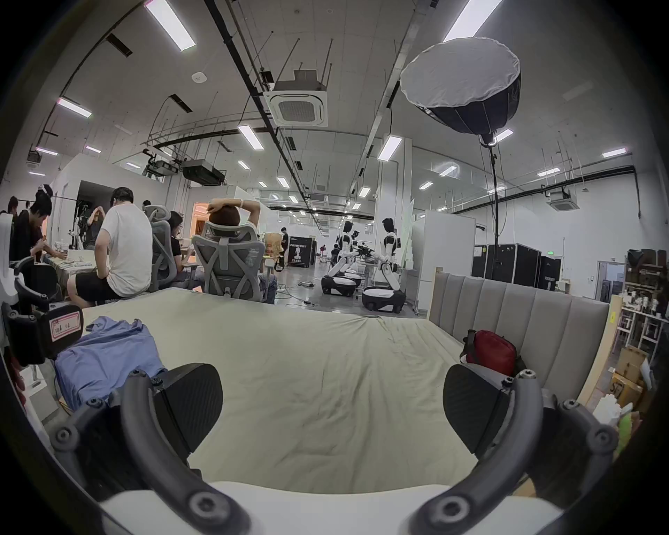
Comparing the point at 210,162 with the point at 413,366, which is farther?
the point at 210,162

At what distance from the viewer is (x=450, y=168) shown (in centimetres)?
611.2

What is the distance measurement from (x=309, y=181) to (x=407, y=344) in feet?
27.550

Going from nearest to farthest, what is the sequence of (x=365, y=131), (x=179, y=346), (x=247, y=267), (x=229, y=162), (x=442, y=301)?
(x=179, y=346)
(x=442, y=301)
(x=247, y=267)
(x=365, y=131)
(x=229, y=162)

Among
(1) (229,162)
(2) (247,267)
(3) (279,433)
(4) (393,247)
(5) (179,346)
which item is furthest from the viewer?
(1) (229,162)

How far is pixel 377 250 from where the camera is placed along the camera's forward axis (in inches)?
124.36

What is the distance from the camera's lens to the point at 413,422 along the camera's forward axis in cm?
37.4

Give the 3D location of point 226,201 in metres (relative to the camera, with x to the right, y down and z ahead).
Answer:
(-0.685, -0.419, 1.096)

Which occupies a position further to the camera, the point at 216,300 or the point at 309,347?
the point at 216,300

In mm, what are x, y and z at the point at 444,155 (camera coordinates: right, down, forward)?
(4057, -4137, 5843)

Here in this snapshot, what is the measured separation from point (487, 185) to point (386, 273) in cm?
684.0

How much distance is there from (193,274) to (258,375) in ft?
5.307

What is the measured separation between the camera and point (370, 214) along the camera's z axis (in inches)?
302.75

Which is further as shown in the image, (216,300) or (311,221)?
(311,221)

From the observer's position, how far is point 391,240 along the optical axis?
302.2 cm

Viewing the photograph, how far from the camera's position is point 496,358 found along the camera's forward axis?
1.656 feet

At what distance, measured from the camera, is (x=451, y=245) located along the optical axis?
298.5 centimetres

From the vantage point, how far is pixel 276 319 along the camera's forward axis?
3.384 feet

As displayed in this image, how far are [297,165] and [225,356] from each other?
8.344m

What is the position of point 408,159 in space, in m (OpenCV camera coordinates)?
(2.459, -3.636, 5.699)

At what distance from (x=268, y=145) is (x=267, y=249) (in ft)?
18.932

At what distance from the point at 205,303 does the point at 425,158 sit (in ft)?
25.302

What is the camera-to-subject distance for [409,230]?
3674 mm
